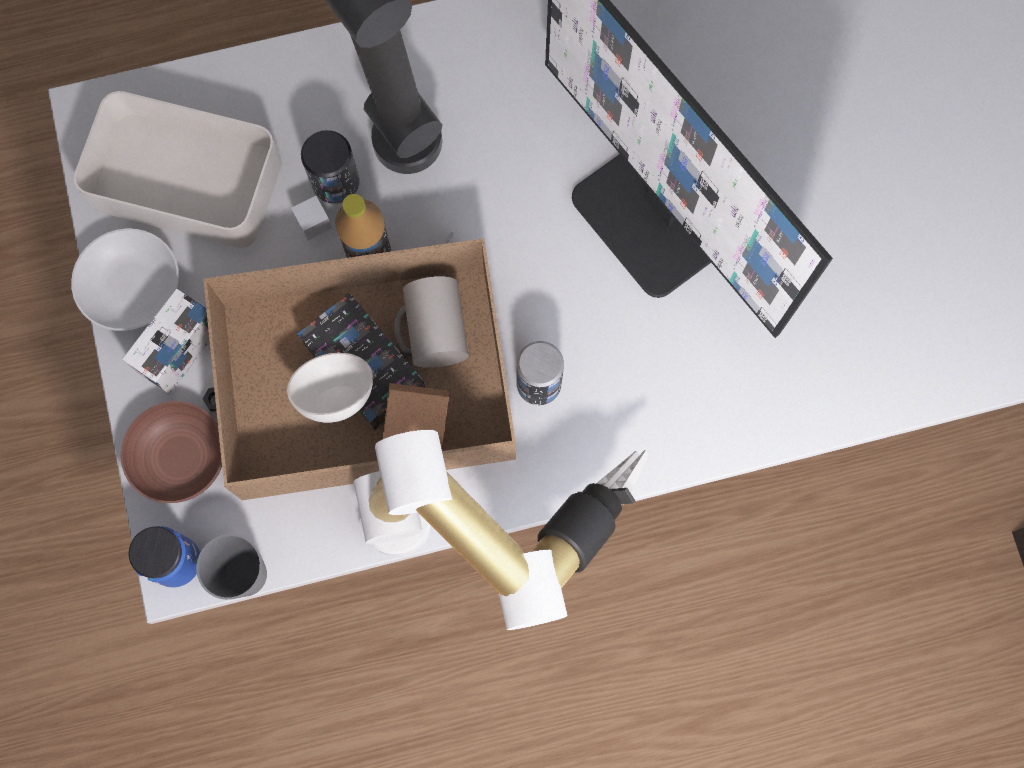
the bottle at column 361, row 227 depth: 1.83 m
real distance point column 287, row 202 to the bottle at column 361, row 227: 0.25 m
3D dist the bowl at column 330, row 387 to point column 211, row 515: 0.25 m
